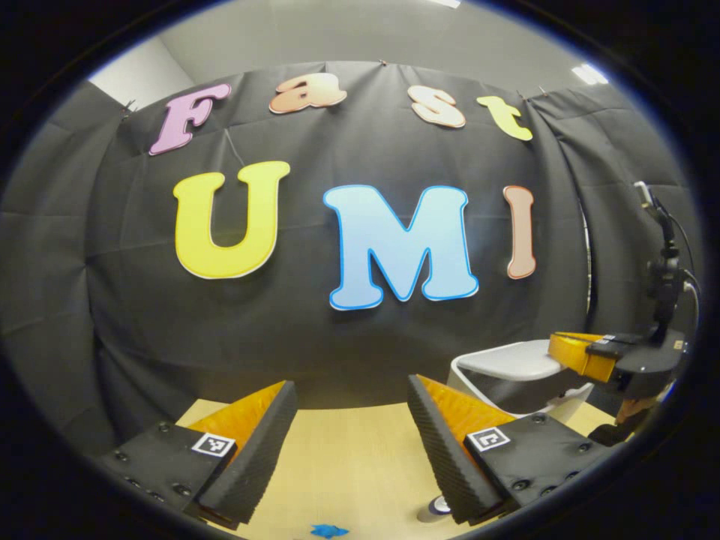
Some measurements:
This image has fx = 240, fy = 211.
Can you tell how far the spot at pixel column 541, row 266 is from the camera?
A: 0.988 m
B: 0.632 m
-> B
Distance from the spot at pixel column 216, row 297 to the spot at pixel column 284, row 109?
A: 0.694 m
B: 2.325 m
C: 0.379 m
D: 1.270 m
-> A
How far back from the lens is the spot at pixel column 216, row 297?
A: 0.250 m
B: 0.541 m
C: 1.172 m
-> B
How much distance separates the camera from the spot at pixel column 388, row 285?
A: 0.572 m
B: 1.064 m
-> A
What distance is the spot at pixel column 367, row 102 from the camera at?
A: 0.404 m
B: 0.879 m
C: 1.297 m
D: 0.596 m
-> D
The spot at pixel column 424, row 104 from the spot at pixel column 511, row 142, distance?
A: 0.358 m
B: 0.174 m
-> A
